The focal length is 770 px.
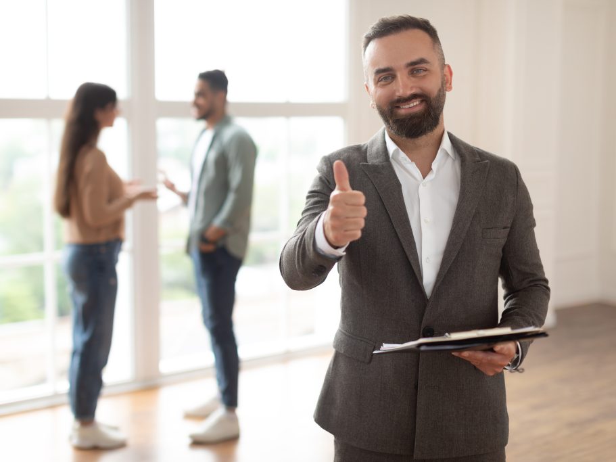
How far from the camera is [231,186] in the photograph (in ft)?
11.9

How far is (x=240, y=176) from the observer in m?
3.60

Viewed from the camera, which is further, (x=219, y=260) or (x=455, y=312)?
(x=219, y=260)

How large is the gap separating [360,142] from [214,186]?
1745mm

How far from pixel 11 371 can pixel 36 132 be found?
275 cm

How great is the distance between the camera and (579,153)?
21.5 feet

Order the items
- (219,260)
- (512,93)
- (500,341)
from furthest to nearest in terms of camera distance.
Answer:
(512,93) → (219,260) → (500,341)

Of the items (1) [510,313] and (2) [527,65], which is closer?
(1) [510,313]

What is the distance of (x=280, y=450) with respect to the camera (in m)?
3.56

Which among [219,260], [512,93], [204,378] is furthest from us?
[512,93]

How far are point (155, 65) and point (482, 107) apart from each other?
2.56 meters

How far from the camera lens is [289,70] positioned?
493 centimetres

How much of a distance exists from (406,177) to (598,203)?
5469 millimetres

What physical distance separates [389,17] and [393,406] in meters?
0.89

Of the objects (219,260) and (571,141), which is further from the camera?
(571,141)

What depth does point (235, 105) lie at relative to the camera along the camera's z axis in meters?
4.65

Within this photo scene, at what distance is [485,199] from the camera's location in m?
1.77

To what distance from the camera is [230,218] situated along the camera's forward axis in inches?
142

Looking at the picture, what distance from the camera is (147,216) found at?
14.3 ft

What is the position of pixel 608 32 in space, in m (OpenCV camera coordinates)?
(2.54, -1.68, 6.51)

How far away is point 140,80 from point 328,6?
1.46m

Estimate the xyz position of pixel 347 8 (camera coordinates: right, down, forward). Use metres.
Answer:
(0.26, -1.45, 5.01)

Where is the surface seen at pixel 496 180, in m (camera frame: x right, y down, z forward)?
(0.44, -0.12, 1.79)
